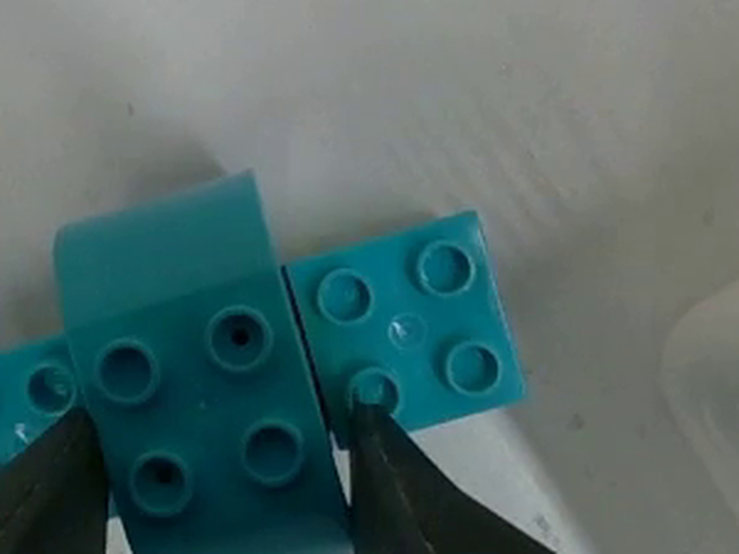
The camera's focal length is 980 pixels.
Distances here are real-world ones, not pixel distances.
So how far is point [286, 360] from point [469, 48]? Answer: 8cm
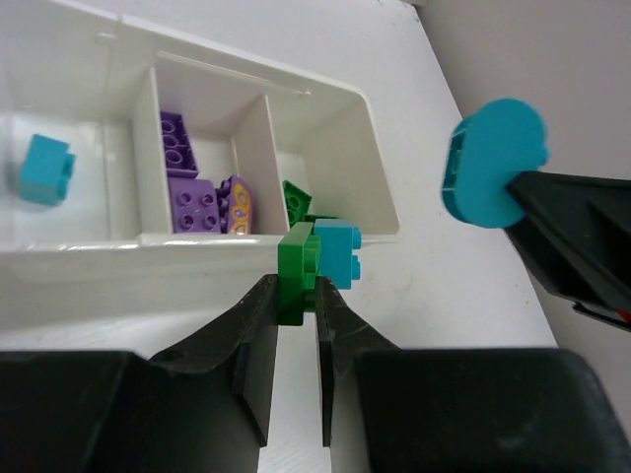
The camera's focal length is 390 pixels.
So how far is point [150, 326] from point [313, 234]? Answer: 15cm
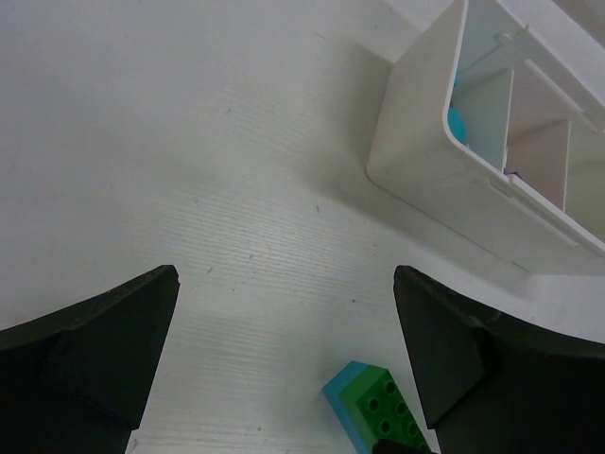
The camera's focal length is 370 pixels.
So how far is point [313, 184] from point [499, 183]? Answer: 13cm
